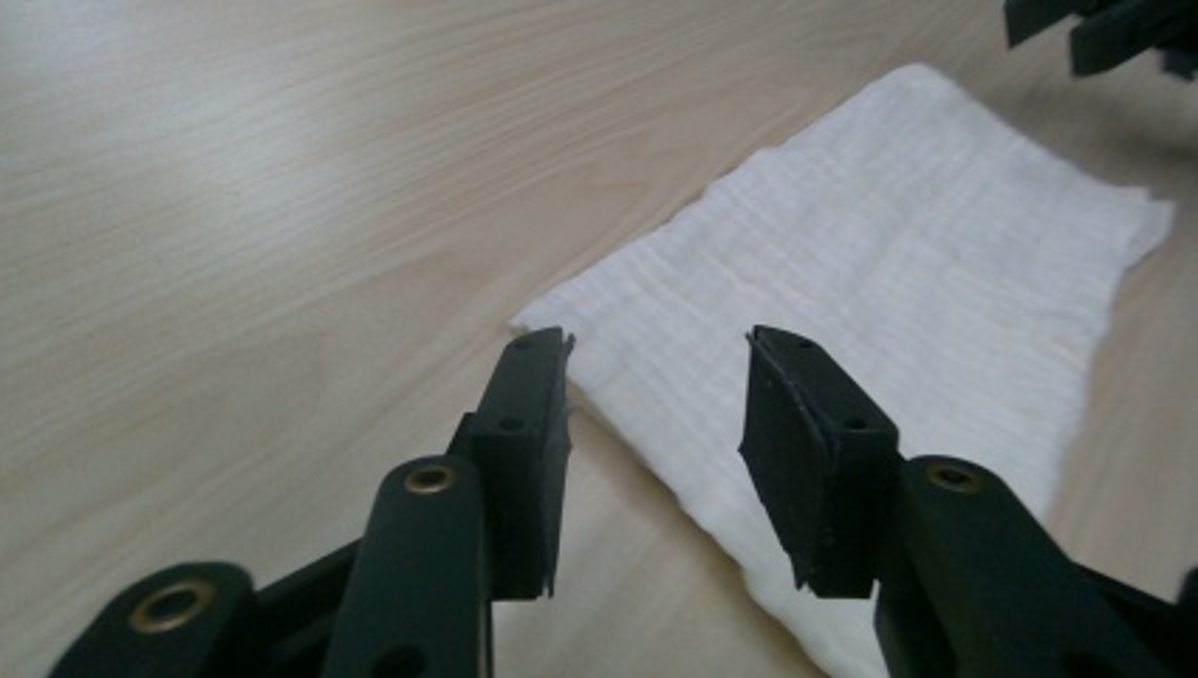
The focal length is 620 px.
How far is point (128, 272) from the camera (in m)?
0.18
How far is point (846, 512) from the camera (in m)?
0.07
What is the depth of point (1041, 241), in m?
0.27
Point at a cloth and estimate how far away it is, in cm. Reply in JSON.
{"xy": [905, 238], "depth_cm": 25.1}
